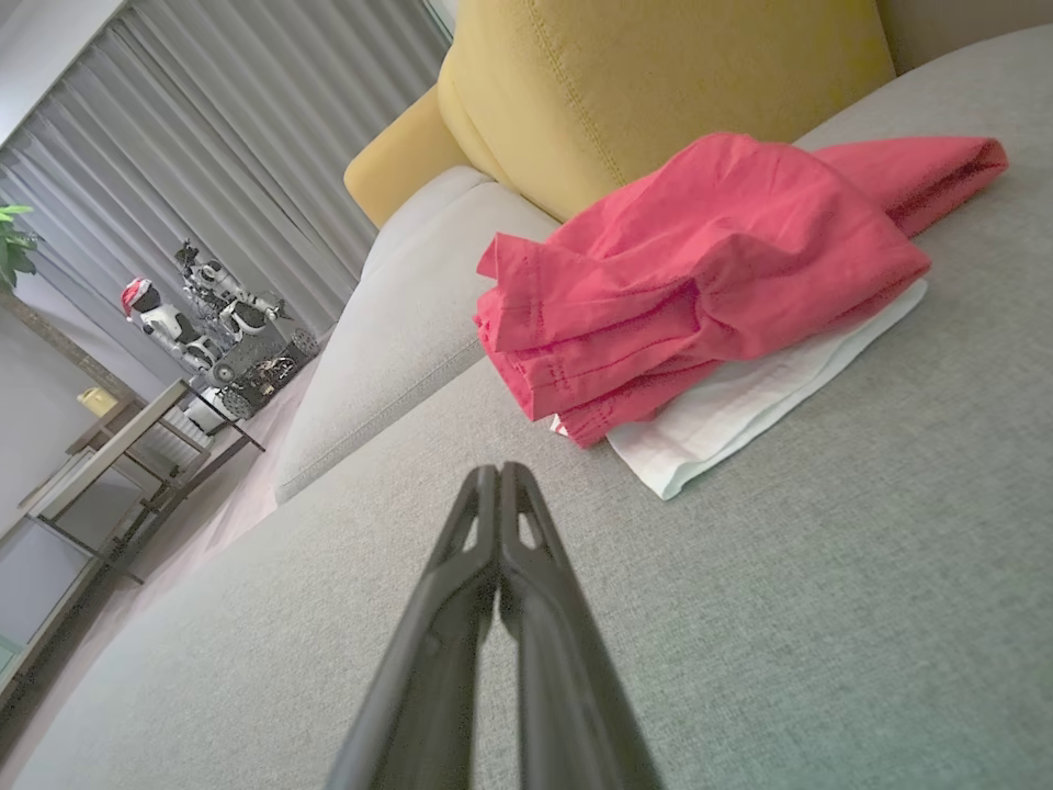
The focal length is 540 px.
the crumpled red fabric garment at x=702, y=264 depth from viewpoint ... 19.5 cm
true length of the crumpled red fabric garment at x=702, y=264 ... 22.3 cm
